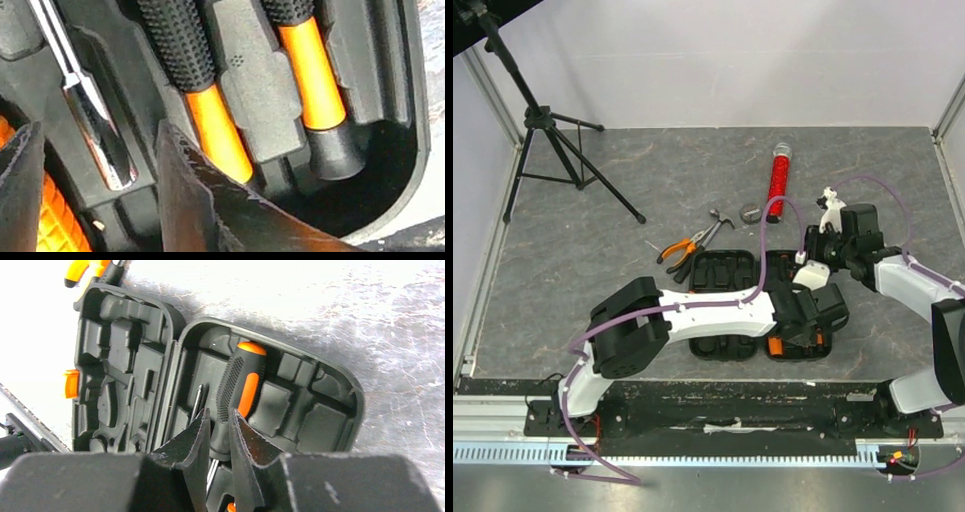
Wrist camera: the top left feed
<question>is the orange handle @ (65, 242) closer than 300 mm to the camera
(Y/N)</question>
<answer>Y.</answer>
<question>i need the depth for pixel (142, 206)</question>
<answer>Roughly 18.4 cm.</answer>
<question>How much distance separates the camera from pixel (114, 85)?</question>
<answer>Roughly 14.9 cm.</answer>
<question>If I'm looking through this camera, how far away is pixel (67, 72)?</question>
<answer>Roughly 14.2 cm.</answer>
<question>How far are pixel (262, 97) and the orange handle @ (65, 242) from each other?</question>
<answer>Roughly 7.1 cm.</answer>
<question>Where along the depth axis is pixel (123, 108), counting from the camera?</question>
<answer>Roughly 15.2 cm.</answer>
